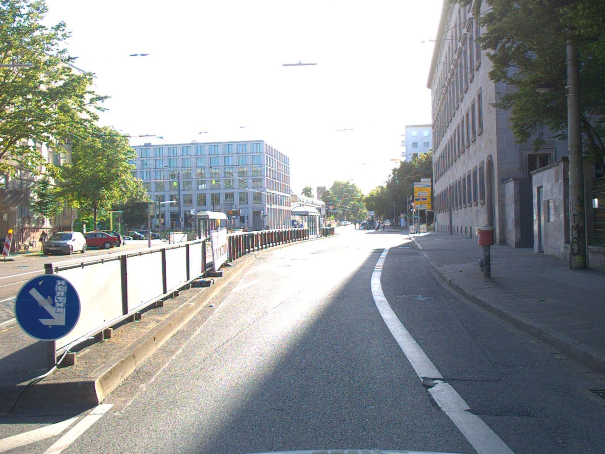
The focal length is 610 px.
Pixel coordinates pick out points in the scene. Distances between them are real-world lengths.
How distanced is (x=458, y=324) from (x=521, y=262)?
9844mm

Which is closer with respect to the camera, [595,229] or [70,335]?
[70,335]

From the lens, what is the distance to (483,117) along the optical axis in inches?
1401

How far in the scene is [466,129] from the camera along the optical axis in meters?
44.1

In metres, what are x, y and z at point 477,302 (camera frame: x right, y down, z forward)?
(3.42, 1.41, 11.82)

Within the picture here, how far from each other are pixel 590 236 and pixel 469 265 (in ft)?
13.2

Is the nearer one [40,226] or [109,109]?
[109,109]

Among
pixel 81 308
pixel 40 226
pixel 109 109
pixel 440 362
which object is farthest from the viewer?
pixel 40 226

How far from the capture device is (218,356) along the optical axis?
7145 millimetres

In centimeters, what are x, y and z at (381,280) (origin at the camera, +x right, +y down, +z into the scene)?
(207, 133, 1598)

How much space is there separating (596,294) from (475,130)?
30.1 m

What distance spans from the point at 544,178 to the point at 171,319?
18.2m

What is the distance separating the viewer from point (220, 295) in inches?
519

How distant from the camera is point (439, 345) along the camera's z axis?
25.4 ft

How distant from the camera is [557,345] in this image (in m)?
7.67

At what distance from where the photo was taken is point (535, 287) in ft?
39.7

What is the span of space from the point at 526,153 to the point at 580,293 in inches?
846

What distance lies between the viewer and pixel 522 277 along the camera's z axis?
14047 millimetres

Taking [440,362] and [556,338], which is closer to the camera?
[440,362]

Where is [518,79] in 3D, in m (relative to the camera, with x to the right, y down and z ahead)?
(6.26, -4.07, 17.45)

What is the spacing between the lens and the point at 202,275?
48.1 ft

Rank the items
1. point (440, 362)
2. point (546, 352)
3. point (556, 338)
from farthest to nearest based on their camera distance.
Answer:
point (556, 338), point (546, 352), point (440, 362)

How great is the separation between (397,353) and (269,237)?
1237 inches
